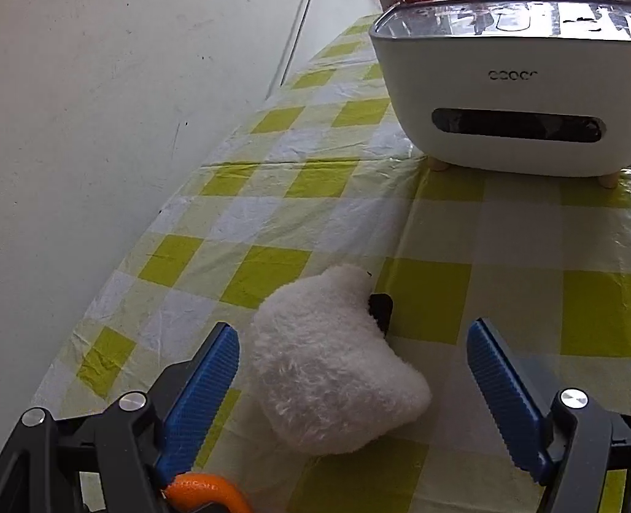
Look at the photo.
The image puts the point at (530,331) at a depth of 17 cm.
The straight-line distance between the point at (555,3) and the point at (132,420) is 30 cm.
Of the point at (173,426) and the point at (527,71), nearest the camera position is the point at (173,426).
Of the point at (368,411) and the point at (132,420), the one nearer the lens is the point at (132,420).
From the lens, the point at (555,3) is about 17 cm away.
The estimated depth of the point at (455,502) from the camera is 13 cm.
The point at (368,411) and the point at (455,502) sit about 6 cm from each other.
